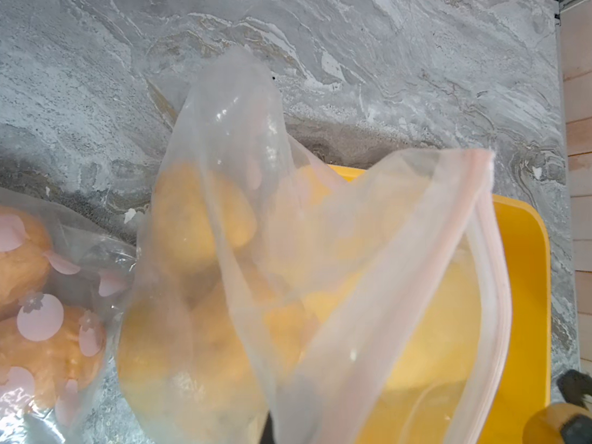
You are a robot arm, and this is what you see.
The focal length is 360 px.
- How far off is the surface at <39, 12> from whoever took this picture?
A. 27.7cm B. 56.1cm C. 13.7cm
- A. 27.7cm
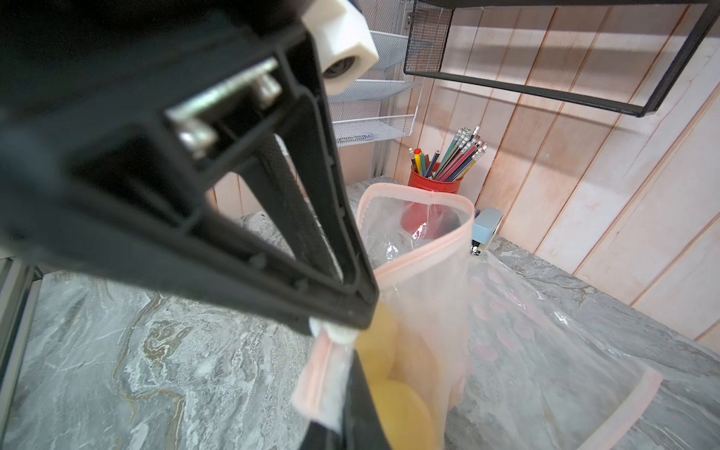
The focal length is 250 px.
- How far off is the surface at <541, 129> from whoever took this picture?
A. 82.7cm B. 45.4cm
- B. 45.4cm
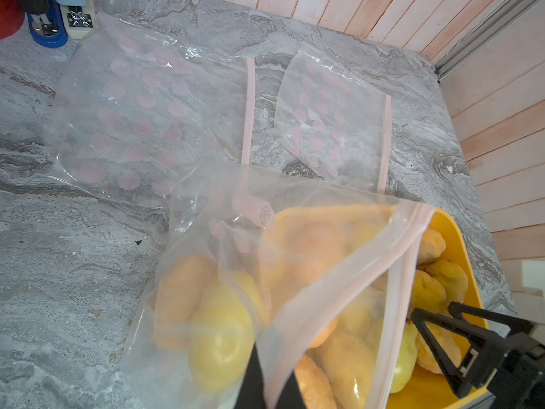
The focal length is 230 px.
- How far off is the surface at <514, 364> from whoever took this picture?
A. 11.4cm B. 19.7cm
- B. 19.7cm
